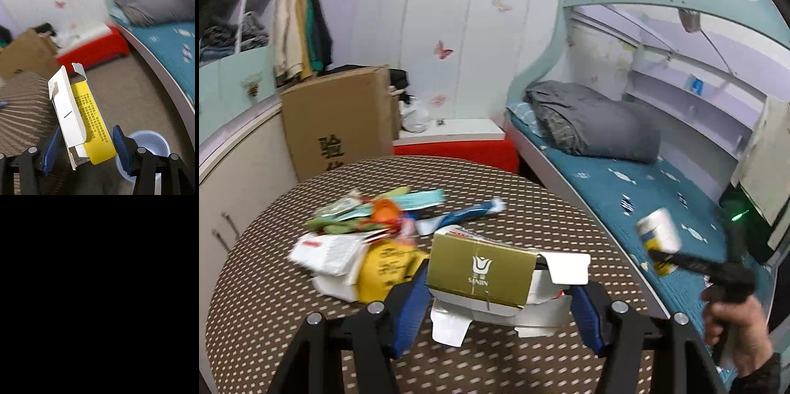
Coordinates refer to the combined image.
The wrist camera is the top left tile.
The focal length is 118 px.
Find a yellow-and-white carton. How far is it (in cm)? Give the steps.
Position in the image: (85, 118)
Edges: (59, 121), (98, 108)
Apparent size = √((98 - 59)² + (121 - 108)²) = 41 px
Physical size ≈ 3.9 cm
Distance from the camera = focal length × physical size / apparent size = 118 × 3.9 / 41 = 11.2 cm
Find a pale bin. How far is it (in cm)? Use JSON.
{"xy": [153, 141], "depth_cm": 51.3}
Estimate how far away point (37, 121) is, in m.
0.17
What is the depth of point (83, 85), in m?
0.13
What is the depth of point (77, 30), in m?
1.36
